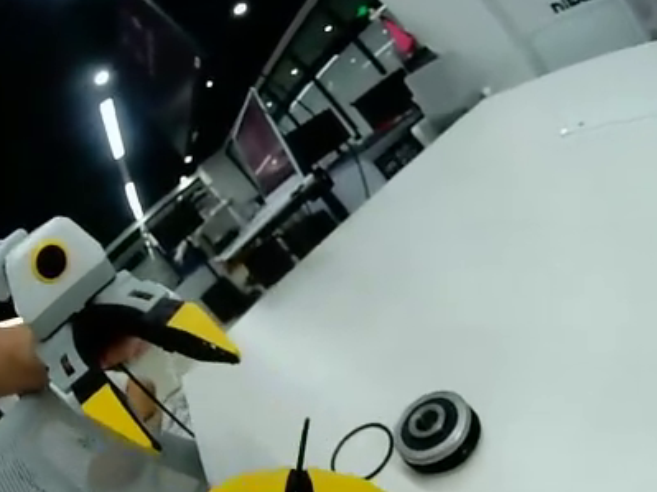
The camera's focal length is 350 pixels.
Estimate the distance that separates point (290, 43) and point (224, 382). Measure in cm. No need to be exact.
387
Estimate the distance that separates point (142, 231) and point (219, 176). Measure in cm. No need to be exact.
125
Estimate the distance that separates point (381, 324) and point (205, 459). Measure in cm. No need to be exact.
21
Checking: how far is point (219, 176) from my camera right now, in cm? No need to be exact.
443
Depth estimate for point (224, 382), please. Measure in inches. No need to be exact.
16
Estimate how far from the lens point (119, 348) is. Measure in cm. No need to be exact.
22
